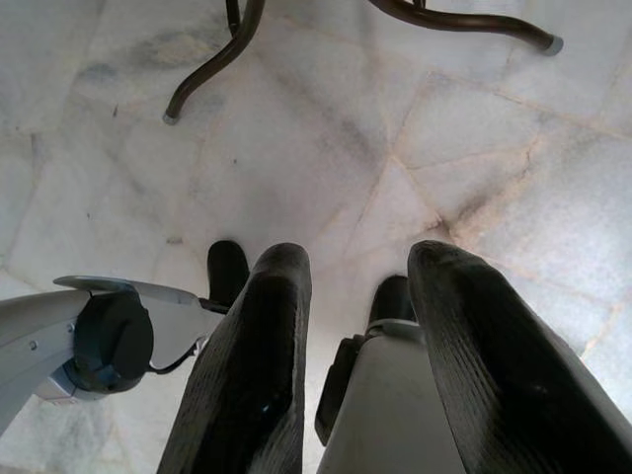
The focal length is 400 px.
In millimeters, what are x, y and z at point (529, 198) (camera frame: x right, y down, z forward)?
(322, -50, 601)

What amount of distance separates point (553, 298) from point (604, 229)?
0.12 meters

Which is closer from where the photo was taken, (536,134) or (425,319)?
(425,319)

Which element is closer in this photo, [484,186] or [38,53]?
[484,186]

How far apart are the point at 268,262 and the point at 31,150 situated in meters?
0.95

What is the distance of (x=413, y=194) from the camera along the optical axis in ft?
2.09

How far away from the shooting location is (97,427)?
2.454ft

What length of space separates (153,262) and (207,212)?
0.14m

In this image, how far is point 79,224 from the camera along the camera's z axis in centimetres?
78.2

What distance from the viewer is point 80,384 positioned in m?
0.30

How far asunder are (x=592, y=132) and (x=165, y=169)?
0.71 m

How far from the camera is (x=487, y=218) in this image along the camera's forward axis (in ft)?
2.01

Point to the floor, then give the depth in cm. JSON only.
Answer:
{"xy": [326, 138], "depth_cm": 67.7}

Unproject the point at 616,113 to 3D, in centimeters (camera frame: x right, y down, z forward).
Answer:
(43.8, -17.4, 58.2)

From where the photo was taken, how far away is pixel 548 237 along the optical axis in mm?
594

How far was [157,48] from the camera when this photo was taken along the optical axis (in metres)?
0.76

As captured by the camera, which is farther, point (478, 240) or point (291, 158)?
point (291, 158)

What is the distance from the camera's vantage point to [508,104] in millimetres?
612
